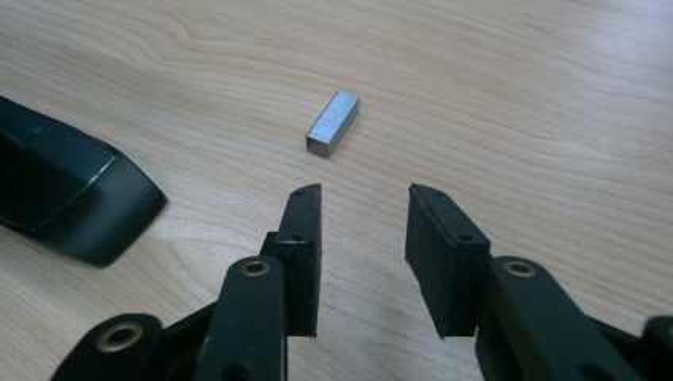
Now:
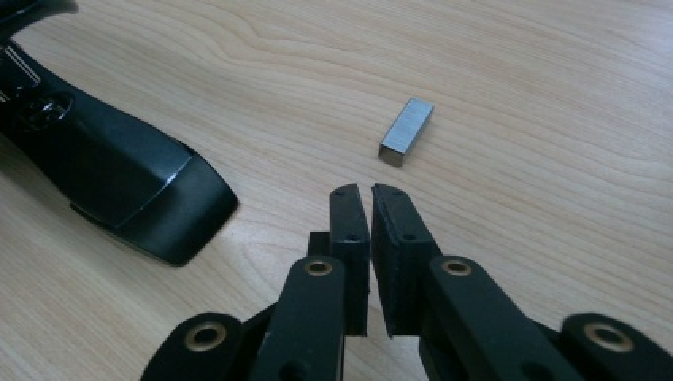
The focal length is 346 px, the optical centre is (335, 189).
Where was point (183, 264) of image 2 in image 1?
[107, 264]
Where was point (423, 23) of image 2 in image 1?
[355, 20]
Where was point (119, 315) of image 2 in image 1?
[38, 320]
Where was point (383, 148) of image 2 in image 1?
[309, 140]
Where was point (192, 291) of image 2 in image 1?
[117, 290]
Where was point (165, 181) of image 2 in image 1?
[87, 182]
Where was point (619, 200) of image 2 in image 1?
[532, 178]
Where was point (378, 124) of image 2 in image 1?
[308, 118]
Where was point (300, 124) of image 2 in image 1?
[232, 121]
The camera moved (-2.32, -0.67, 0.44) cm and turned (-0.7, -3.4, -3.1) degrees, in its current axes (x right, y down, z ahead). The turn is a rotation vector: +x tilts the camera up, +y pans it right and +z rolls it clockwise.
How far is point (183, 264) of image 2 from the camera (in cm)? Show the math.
Same point in image 1: (107, 264)
Lens distortion: small
Corrected for the turn = (107, 264) rotated by (0.7, 3.4, 3.1) degrees = (132, 246)
Disparity in x = 132 - 183 = -51 px
Pixels from centre = 132 - 335 = -203 px
Depth = (focal length × move right - pixels from centre × move ahead) / disparity = (346 × (-2.32) - (-203) × 0.44) / (-51) = (-802.72 - (-89.32)) / (-51) = -713.4 / (-51) = 14.0 cm
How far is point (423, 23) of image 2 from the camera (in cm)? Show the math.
Same point in image 1: (355, 20)
Lens distortion: small
Corrected for the turn = (355, 20) rotated by (0.7, 3.4, 3.1) degrees = (385, 16)
Disparity in x = 385 - 423 = -38 px
Pixels from centre = 385 - 335 = 50 px
Depth = (focal length × move right - pixels from centre × move ahead) / disparity = (346 × (-2.32) - 50 × 0.44) / (-38) = (-802.72 - 22) / (-38) = -824.72 / (-38) = 21.7 cm
